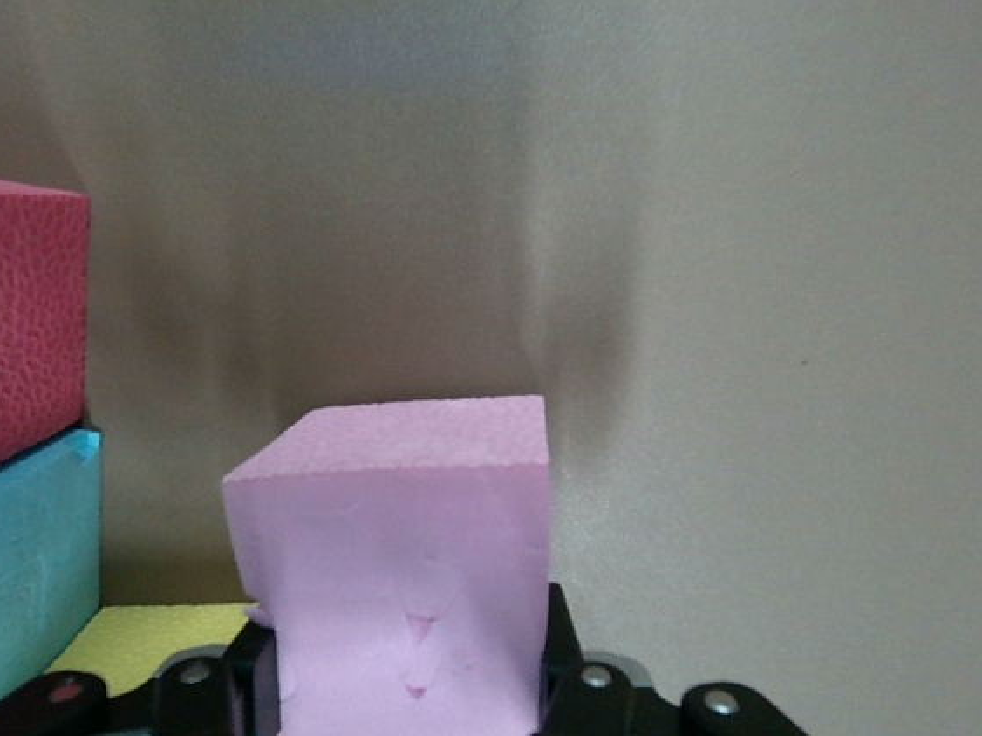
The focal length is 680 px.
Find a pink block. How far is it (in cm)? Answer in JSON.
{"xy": [388, 522], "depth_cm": 11.8}
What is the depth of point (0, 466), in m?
0.156
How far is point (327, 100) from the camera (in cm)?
16.4
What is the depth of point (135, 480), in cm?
18.9
